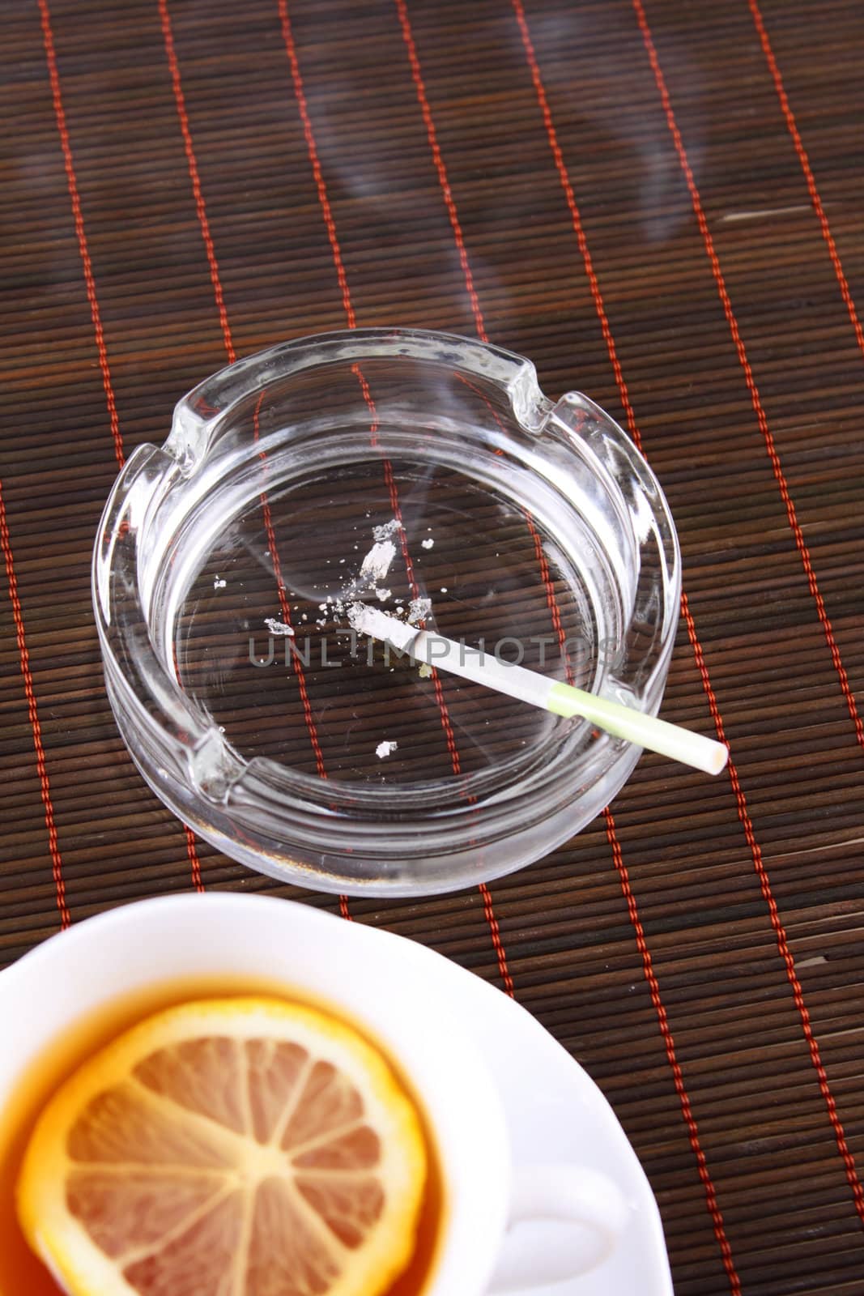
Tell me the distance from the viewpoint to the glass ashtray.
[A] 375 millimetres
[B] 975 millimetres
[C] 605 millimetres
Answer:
[A] 375 millimetres
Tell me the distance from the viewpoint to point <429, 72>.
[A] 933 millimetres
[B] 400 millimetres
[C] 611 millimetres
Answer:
[B] 400 millimetres
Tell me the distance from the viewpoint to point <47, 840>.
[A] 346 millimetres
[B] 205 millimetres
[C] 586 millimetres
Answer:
[A] 346 millimetres
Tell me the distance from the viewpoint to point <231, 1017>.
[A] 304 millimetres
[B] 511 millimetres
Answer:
[A] 304 millimetres
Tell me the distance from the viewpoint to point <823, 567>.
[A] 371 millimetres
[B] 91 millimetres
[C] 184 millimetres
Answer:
[A] 371 millimetres
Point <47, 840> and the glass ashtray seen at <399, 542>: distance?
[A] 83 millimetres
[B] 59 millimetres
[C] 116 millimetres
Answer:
[A] 83 millimetres
